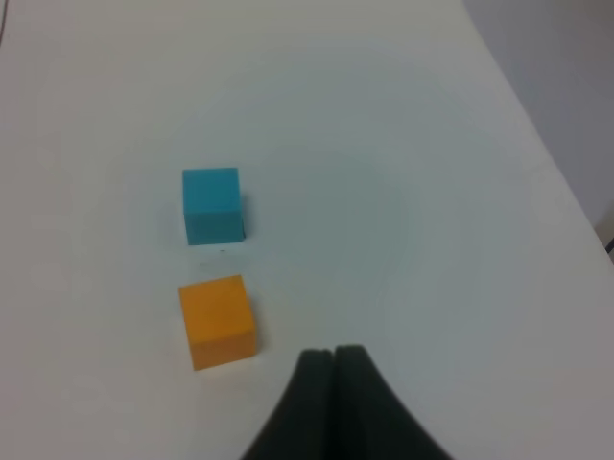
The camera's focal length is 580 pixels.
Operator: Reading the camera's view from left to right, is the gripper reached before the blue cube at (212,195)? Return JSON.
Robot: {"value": "no"}
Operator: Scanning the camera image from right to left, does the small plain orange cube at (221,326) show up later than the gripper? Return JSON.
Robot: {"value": "yes"}
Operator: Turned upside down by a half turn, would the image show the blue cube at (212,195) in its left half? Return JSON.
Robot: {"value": "no"}
